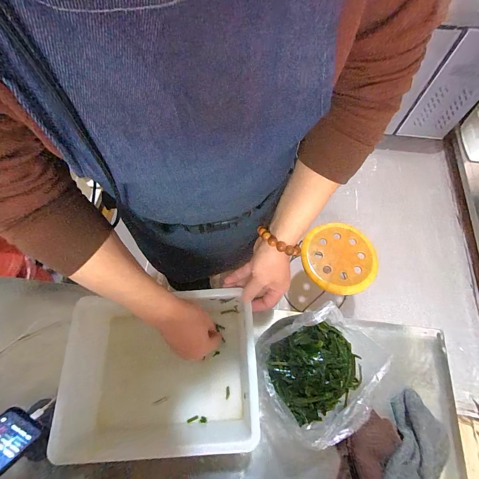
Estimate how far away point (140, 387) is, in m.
0.41
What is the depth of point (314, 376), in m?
0.35
